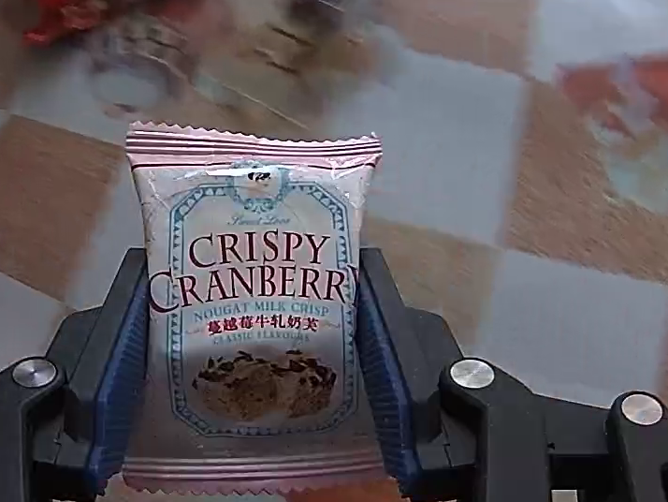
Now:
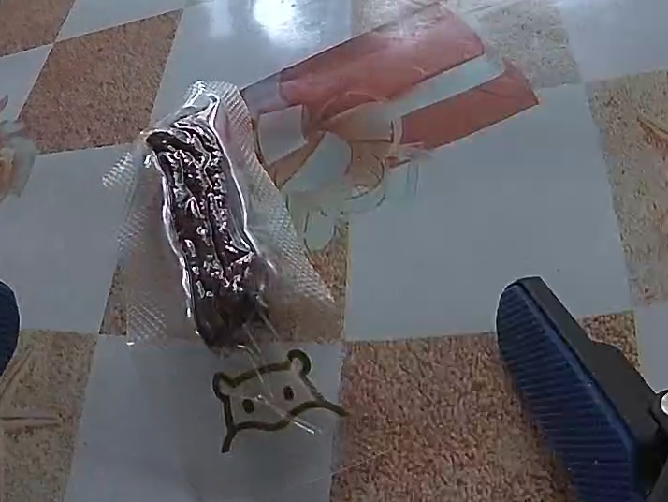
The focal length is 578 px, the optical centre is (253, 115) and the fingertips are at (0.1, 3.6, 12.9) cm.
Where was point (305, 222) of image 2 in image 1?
[653, 192]
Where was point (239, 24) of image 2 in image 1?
out of view
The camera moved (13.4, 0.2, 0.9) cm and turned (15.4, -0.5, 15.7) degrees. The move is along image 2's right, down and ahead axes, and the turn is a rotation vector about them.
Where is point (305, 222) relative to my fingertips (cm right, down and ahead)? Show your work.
In image 1: (653, 192)
Lens distortion: too large to triangulate
Estimated depth ≈ 14.4 cm
Right of the camera = (x − centre x) × depth ÷ focal length = (305 − 253) × 14.4 ÷ 578 = 1.3 cm
Down from the camera = (y − centre y) × depth ÷ focal length = (222 − 115) × 14.4 ÷ 578 = 2.7 cm
Offset = (right, down, depth) − fingertips = (1.3, 2.7, 14.4) − (0.1, 3.6, 12.9) = (1.2, -0.9, 1.5) cm
Is that point where the fingertips would close? no
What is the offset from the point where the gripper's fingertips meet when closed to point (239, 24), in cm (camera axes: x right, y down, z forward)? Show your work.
In image 1: out of view, so can't triangulate
Estimated depth ≈ 20.2 cm
Right of the camera = (x − centre x) × depth ÷ focal length = (239 − 253) × 20.2 ÷ 578 = -0.5 cm
Down from the camera = (y − centre y) × depth ÷ focal length = (24 − 115) × 20.2 ÷ 578 = -3.2 cm
Offset = (right, down, depth) − fingertips = (-0.5, -3.2, 20.2) − (0.1, 3.6, 12.9) = (-0.6, -6.8, 7.3) cm
Is that point where the fingertips would close? no
